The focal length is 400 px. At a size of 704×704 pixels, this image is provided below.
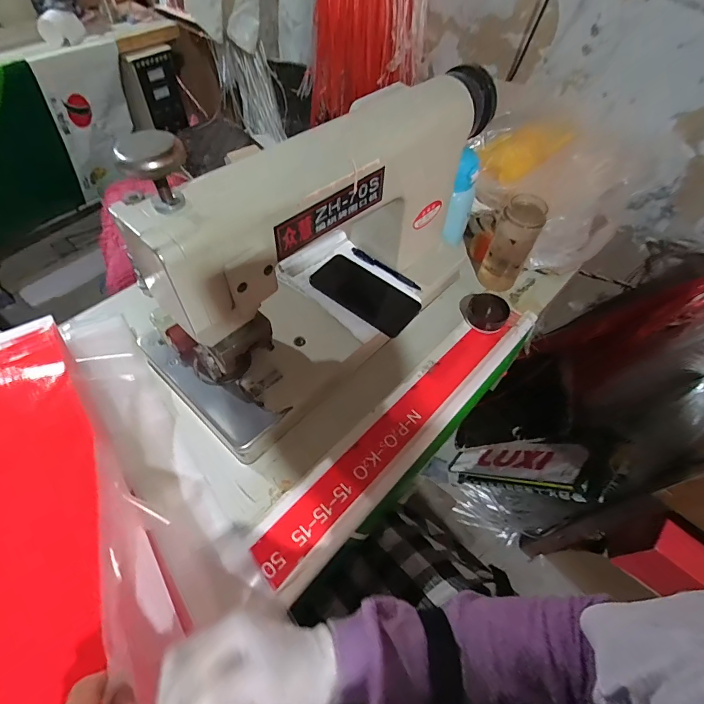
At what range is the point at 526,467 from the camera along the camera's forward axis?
996mm

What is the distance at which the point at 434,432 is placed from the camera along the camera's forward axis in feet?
1.791

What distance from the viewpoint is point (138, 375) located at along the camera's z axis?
0.559m

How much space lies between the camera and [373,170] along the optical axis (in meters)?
0.440

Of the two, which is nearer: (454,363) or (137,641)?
(137,641)

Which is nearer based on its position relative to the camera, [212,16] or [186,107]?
[212,16]

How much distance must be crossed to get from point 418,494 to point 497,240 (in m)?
0.746

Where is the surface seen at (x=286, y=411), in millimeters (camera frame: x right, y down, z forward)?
(-82, 75, 507)

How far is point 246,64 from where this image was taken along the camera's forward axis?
4.276 feet

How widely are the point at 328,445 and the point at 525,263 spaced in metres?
0.441

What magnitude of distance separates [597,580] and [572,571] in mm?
90

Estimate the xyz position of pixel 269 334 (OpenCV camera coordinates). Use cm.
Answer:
(-10.3, -2.2, 50.2)

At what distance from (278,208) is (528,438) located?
2.996 feet

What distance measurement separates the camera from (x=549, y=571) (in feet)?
3.395

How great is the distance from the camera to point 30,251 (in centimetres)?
149.6

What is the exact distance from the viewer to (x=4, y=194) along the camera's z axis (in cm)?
129.2

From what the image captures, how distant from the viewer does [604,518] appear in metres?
0.803

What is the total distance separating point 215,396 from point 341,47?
2.825 ft

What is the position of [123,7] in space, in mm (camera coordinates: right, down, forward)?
(-722, -1087, 1274)

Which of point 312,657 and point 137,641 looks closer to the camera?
point 312,657

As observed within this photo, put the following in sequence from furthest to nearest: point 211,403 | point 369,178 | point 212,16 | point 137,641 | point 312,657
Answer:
point 212,16 > point 211,403 > point 369,178 > point 137,641 > point 312,657

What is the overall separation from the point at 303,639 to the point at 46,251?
5.763 ft

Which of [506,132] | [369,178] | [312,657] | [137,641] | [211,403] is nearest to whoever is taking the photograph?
[312,657]
